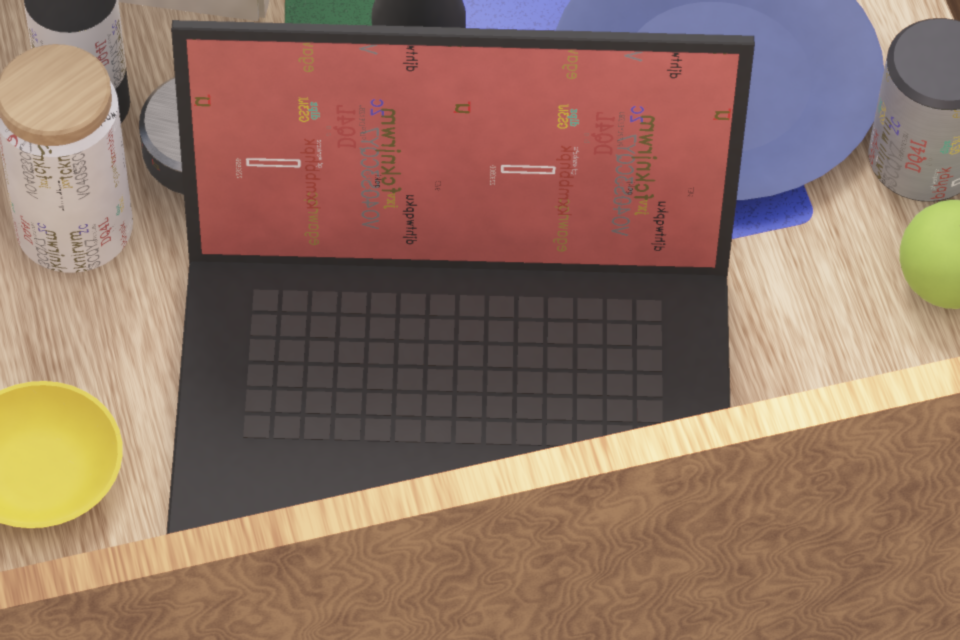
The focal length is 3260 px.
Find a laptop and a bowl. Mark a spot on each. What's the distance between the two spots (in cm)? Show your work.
Laptop: pixel (443, 249), depth ~ 210.2 cm
Bowl: pixel (54, 453), depth ~ 204.5 cm
Gap in the image plane ~ 27.5 cm
Depth gap = 210.2 - 204.5 = 5.7 cm
Straight-line distance = sqrt(gap in the image plane**2 + depth gap**2) = sqrt(27.5**2 + 5.7**2) = 28.1 cm
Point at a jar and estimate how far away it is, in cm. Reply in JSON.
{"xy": [64, 158], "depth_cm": 201.3}
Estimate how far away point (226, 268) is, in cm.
211.4
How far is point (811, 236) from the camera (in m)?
2.15
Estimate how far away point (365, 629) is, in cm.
167.1
